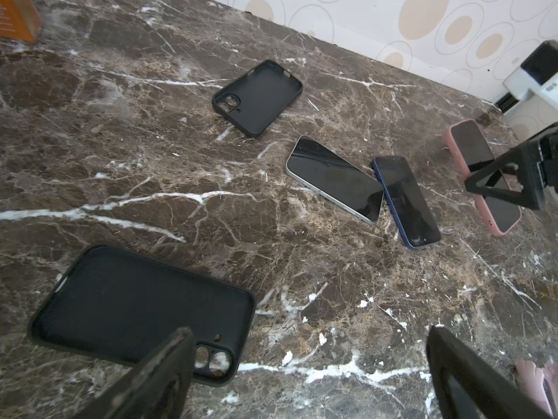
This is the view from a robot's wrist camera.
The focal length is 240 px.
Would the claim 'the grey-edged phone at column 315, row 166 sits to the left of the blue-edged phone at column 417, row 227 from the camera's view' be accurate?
Yes

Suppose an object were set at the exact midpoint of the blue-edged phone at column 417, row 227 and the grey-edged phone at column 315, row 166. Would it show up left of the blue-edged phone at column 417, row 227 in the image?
Yes

